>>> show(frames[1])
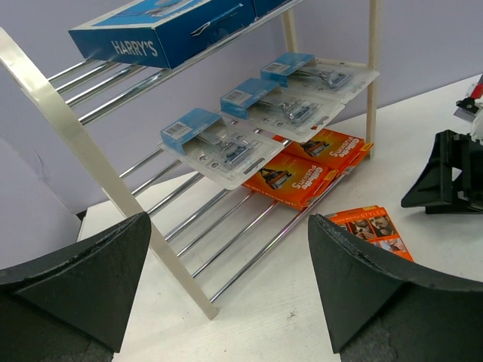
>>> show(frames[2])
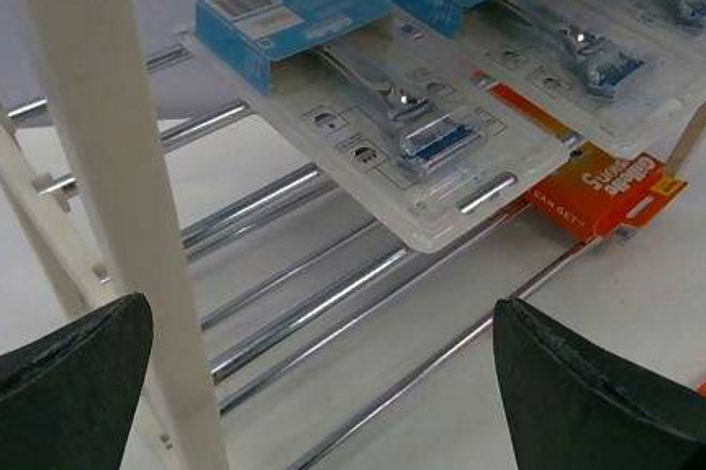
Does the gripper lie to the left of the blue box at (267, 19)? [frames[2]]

no

